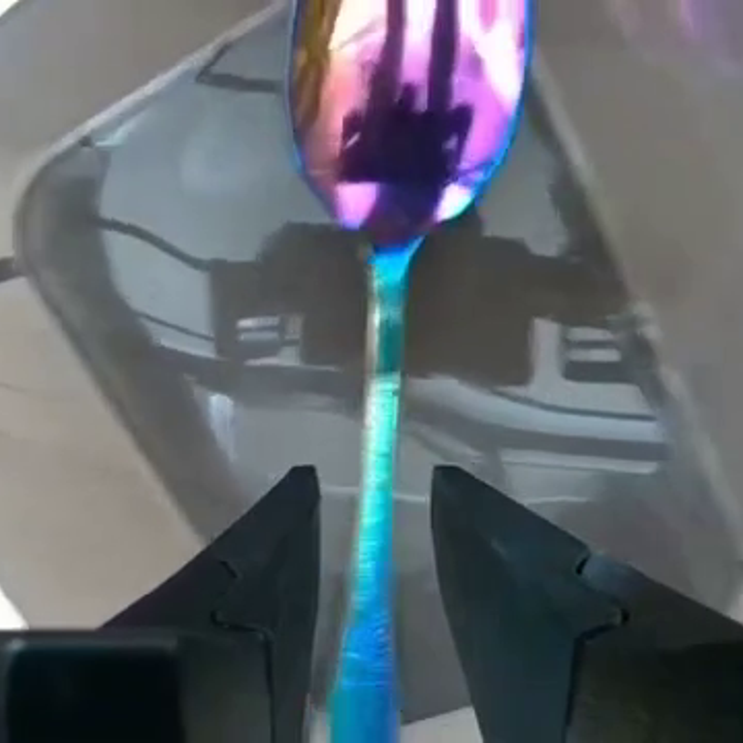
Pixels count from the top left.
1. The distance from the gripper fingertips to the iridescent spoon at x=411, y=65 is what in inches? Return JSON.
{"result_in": 2.8}
